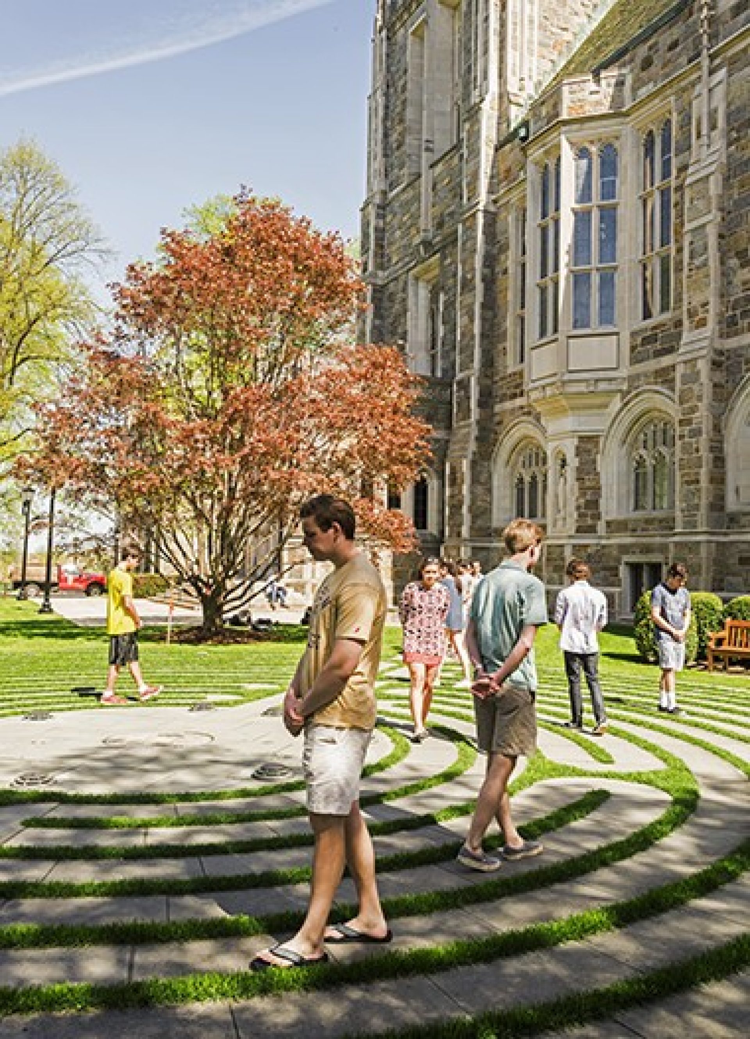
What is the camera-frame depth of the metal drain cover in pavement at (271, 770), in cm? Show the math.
Edges: (252, 772), (292, 772)
Actual size parallel to the image plane ≈ 30.1 cm
Apparent size = 292 − 252 = 40 px
Focal length ≈ 900 px
Distance = focal length × actual size ÷ apparent size = 900 × 30.1 ÷ 40 = 677.2 cm
